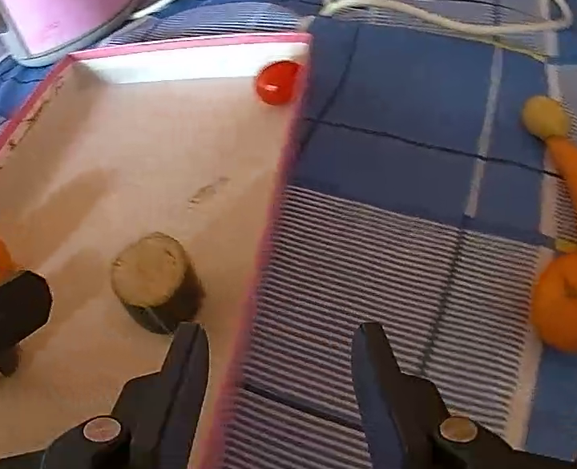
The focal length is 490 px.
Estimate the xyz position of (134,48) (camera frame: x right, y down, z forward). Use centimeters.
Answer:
(-10.6, -12.7, 31.1)

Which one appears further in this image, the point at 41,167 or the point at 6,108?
the point at 6,108

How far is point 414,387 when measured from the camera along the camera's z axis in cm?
9.3

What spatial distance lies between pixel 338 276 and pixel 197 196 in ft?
0.283

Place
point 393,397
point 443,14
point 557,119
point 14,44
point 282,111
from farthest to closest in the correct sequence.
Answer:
point 14,44, point 443,14, point 282,111, point 557,119, point 393,397

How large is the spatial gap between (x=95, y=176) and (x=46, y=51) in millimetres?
196

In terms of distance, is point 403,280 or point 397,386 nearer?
point 397,386

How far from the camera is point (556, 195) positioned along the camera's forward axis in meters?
0.220

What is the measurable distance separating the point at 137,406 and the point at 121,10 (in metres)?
0.408

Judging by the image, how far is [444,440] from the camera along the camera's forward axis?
7.6cm

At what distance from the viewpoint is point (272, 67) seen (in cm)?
27.3

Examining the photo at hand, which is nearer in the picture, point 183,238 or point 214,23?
point 183,238

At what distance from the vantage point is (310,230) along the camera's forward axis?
22.8 cm

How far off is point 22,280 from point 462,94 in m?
0.248

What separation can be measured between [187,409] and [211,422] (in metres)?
0.059

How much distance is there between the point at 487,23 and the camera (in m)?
0.300

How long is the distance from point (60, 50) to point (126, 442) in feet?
1.318

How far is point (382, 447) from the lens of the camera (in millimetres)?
85

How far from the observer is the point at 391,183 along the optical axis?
239 millimetres

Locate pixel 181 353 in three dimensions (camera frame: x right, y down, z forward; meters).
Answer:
(-0.023, 0.026, 0.104)

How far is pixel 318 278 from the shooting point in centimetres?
20.9

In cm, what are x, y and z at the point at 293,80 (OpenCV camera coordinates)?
(0.3, -8.6, 26.9)

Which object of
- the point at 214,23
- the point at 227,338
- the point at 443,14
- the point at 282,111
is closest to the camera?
the point at 227,338
